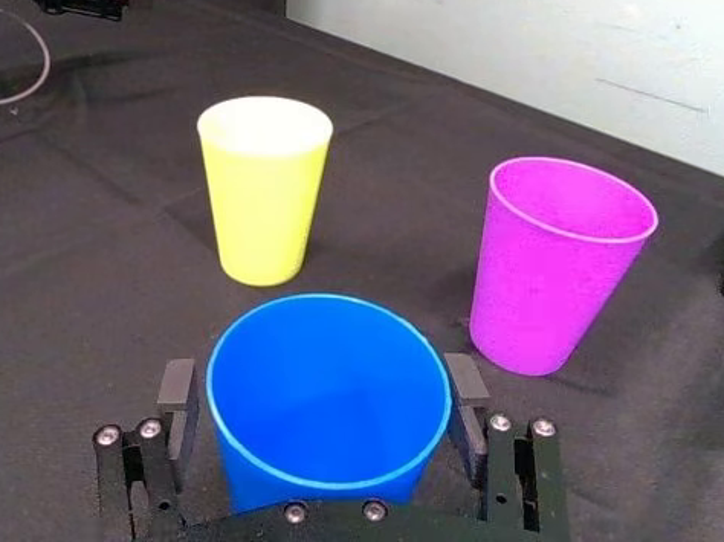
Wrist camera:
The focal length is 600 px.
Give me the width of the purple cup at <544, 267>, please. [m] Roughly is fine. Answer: around 0.06 m
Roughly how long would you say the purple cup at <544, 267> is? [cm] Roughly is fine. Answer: around 10 cm
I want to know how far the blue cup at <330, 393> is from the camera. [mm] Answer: around 199 mm
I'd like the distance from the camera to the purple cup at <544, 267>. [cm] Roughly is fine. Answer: around 23 cm
